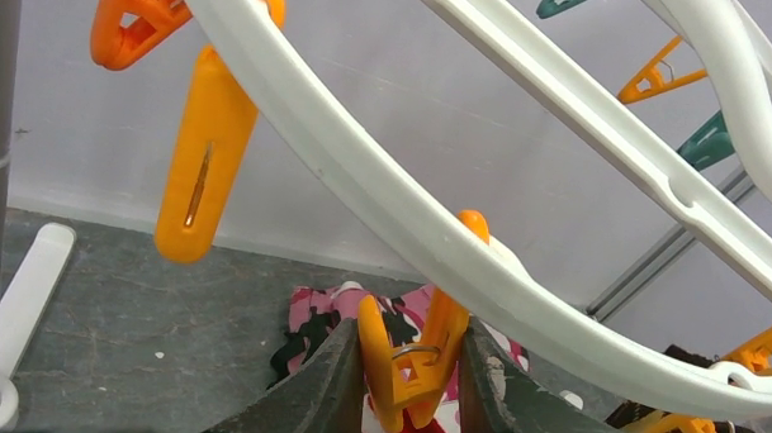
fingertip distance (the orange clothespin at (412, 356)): 2 cm
